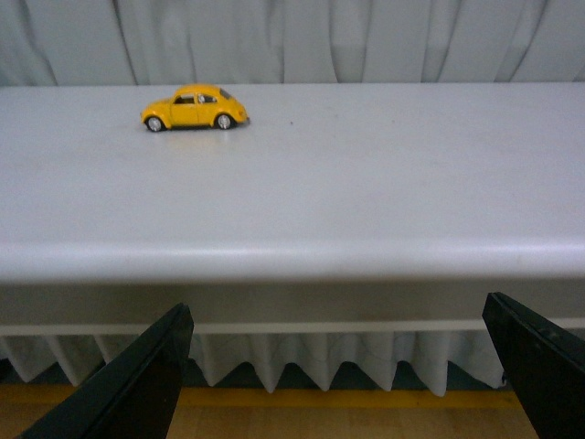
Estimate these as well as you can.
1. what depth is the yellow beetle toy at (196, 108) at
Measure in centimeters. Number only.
41.6
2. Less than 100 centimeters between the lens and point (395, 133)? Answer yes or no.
Yes
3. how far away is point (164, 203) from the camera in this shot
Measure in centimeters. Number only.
29.6
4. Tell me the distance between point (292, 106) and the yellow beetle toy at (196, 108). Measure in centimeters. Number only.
14.6
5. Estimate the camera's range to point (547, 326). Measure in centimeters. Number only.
8.1
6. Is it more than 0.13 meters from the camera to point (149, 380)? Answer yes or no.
No
